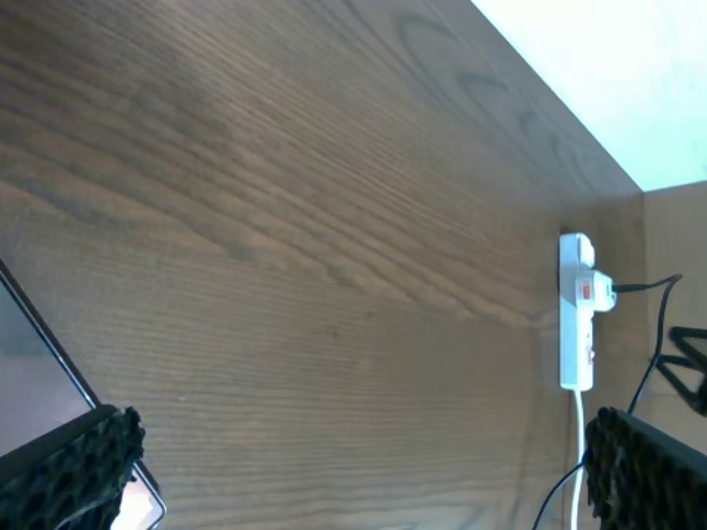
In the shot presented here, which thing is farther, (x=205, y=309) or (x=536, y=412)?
(x=536, y=412)

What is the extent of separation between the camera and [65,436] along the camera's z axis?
0.256ft

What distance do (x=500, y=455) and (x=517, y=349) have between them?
11.6cm

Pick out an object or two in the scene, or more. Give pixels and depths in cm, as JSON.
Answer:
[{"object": "pale wall", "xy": [653, 72], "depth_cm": 62.7}]

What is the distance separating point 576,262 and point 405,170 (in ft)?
1.078

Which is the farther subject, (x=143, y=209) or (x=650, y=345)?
(x=650, y=345)

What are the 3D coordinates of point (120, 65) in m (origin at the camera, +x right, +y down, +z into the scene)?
(-0.122, -0.104, 0.251)

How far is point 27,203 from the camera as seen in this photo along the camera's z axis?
0.216m

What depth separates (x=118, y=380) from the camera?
23.7cm

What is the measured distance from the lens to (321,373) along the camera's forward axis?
32.9 cm

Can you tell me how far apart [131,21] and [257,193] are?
114 mm

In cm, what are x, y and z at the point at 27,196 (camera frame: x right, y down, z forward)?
(-14.7, -3.1, 21.7)

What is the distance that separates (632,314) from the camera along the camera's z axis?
2.844ft

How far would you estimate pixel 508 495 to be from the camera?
0.493 m

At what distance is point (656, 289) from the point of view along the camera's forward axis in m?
0.940

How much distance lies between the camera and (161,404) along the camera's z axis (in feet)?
0.823

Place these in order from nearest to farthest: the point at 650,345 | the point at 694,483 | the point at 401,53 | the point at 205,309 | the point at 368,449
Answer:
the point at 694,483 < the point at 205,309 < the point at 368,449 < the point at 401,53 < the point at 650,345

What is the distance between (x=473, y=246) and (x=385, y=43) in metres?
0.211
